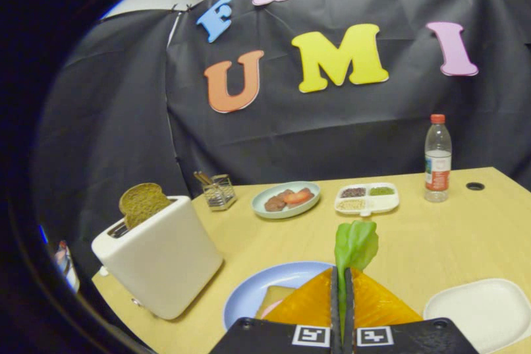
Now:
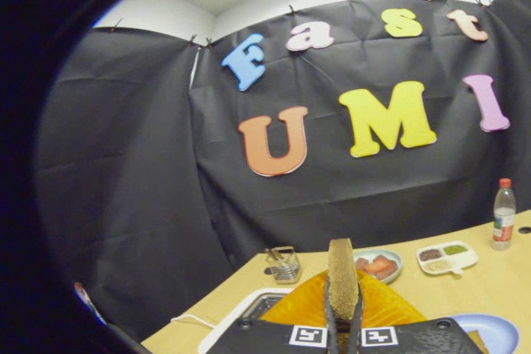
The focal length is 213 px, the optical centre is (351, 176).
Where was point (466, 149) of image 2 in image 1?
[421, 90]
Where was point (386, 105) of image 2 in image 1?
[337, 45]
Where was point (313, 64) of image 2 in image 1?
[274, 14]
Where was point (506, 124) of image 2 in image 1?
[473, 71]
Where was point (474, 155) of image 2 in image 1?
[430, 98]
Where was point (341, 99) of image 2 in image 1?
[294, 41]
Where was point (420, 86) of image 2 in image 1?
[375, 28]
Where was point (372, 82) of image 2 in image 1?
[326, 26]
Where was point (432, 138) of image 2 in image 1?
[383, 76]
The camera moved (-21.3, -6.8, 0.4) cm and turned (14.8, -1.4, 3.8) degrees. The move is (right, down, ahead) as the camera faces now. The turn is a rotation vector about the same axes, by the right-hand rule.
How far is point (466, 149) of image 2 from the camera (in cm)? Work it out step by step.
Match in image 1: (421, 90)
Lens distortion: too large to triangulate
Estimated depth: about 78.8 cm
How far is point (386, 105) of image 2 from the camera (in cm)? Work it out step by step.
Match in image 1: (337, 45)
Lens distortion: too large to triangulate
Estimated depth: about 82.8 cm
